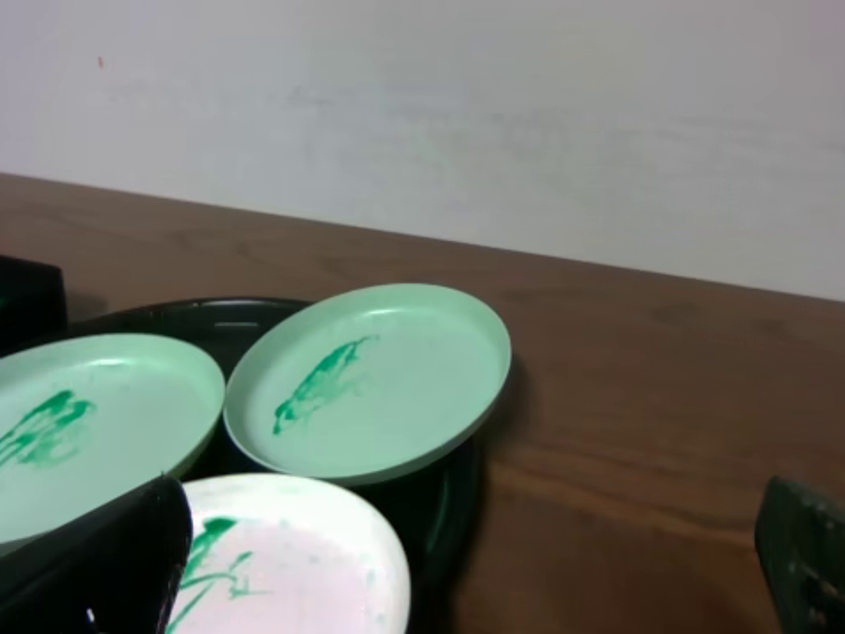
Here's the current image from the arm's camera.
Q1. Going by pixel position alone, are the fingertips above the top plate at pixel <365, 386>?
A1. no

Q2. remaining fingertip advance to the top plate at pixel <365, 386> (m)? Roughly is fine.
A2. 0.25m

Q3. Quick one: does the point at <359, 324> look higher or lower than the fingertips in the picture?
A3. higher

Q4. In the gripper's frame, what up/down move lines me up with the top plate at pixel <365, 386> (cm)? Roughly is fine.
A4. down by 13cm

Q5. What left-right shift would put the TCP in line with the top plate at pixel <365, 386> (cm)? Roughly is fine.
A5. left by 7cm

